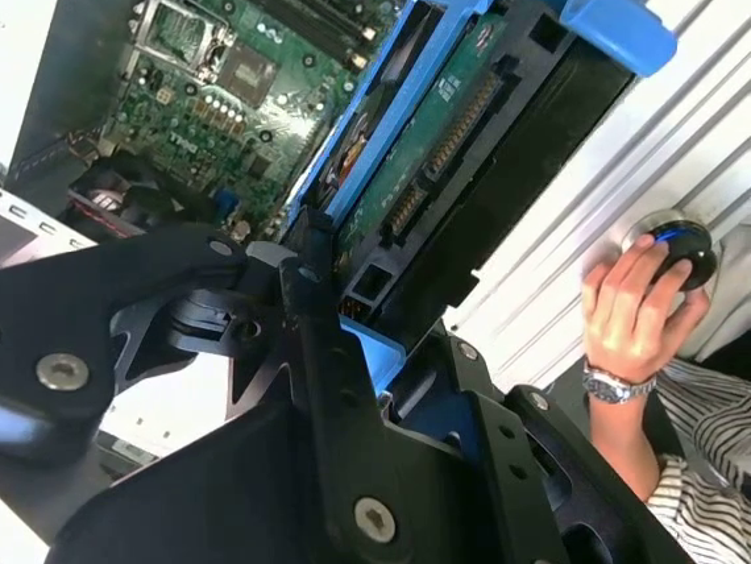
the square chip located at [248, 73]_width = 4.2 cm.
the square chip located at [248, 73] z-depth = 43.8 cm.
